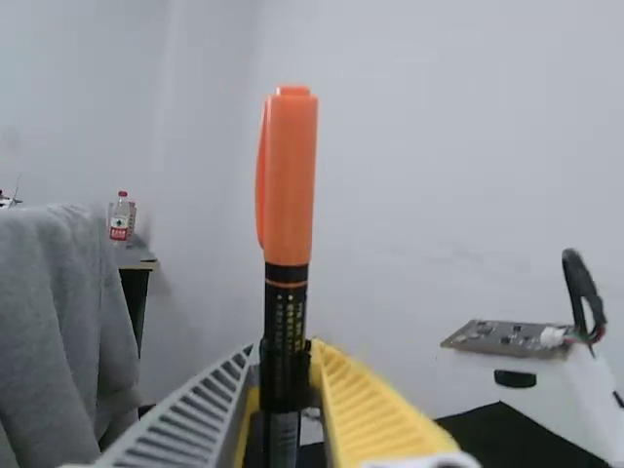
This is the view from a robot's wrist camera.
Point (410, 167) is at a depth of 32 in.
Comparing how far point (611, 193) and point (454, 107) are from the camera, the farther is point (454, 107).
Between point (387, 204) and point (489, 79), the one lying at greater depth is point (387, 204).
From the lens, point (508, 191) is about 26 in away.
